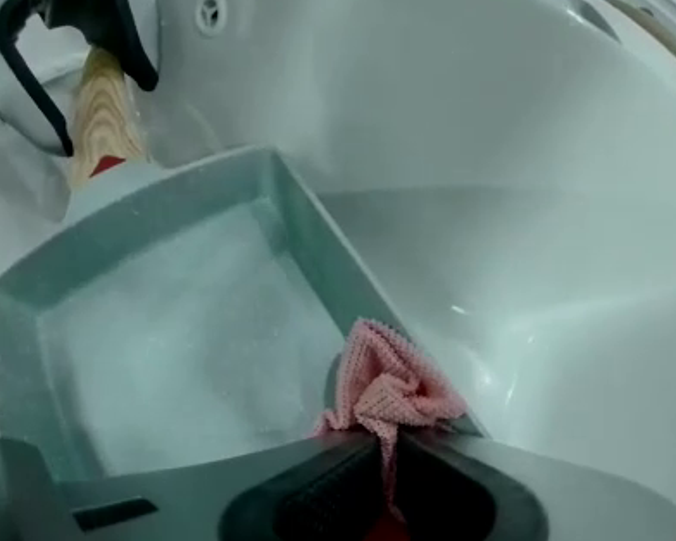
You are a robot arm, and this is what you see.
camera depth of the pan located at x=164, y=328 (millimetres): 119
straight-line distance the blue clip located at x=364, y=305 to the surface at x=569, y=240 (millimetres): not in frame
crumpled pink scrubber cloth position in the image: x=388, y=386
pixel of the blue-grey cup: not in the image
